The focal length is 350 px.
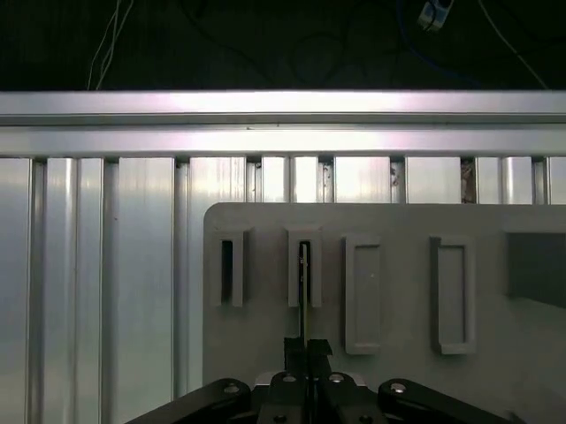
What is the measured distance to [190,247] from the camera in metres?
0.193

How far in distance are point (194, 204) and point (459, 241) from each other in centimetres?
14.0

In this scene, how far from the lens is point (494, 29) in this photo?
3.404 ft

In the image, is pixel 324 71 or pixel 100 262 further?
pixel 324 71

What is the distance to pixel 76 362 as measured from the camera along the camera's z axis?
19.1 centimetres

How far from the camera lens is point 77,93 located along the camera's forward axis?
19.4cm

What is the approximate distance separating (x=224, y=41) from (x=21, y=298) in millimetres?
1014

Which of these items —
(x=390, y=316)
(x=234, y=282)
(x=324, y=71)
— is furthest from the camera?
(x=324, y=71)

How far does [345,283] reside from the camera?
0.175 metres

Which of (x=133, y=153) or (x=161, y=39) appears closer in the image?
(x=133, y=153)

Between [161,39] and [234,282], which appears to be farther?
[161,39]

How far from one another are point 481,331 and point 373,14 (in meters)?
1.093

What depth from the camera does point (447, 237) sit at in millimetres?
175

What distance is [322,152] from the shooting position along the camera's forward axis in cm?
19.5

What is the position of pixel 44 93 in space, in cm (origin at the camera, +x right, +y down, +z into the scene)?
(-13.3, -7.0, 19.4)

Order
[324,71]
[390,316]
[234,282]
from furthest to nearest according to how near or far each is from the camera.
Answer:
[324,71] → [390,316] → [234,282]

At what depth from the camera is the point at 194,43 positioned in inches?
40.63

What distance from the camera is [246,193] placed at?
194 mm

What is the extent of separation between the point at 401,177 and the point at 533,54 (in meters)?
1.185

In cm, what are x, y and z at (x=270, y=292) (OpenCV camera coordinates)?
(-0.6, 4.0, 18.4)

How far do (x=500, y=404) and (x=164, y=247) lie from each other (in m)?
0.197

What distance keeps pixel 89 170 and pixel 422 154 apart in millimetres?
186

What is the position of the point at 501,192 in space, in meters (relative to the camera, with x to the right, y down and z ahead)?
(0.123, -0.014, 0.193)
